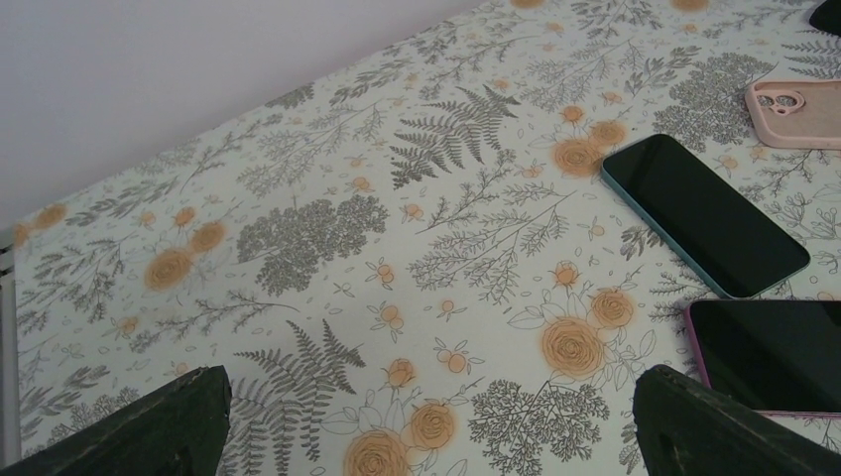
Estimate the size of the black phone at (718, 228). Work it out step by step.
Physical span ≈ 14.6 cm
Opposite edges: (633, 143), (774, 285)
Apparent span = sqrt((774 - 633)^2 + (285 - 143)^2) = 200 px
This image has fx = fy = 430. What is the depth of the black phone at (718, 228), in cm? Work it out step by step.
Distance = focal length * physical span / apparent span = 430 * 14.6 / 200 = 31.4 cm
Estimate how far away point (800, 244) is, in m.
0.299
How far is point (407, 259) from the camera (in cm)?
33.8
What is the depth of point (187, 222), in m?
0.385
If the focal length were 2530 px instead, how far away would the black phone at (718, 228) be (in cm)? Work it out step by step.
Distance = focal length * physical span / apparent span = 2530 * 14.6 / 200 = 184.7 cm
